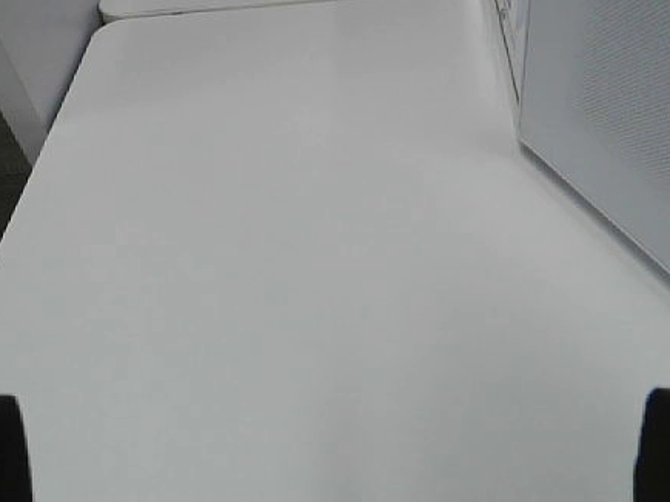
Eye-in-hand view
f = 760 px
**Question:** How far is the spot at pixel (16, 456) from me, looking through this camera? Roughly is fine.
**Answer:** 116 millimetres

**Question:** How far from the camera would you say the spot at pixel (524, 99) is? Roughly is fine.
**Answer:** 502 millimetres

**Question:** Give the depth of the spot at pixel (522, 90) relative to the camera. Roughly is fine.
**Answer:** 501 millimetres

